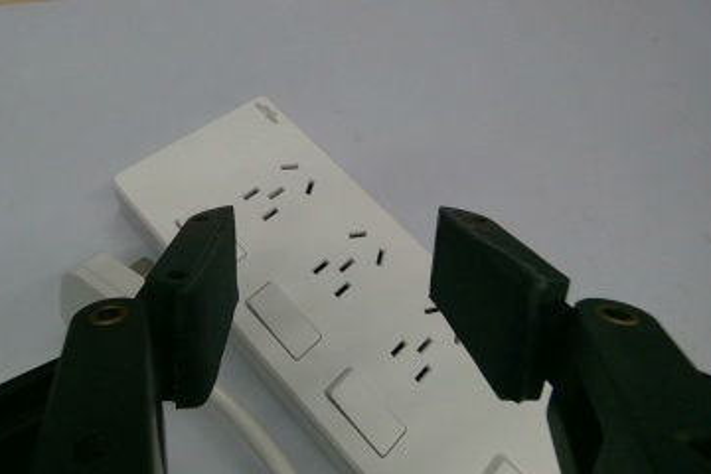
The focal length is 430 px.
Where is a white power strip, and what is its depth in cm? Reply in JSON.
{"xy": [344, 338], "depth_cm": 16.2}
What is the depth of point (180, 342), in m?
0.07
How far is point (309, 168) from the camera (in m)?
0.20
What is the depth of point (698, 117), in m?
0.30
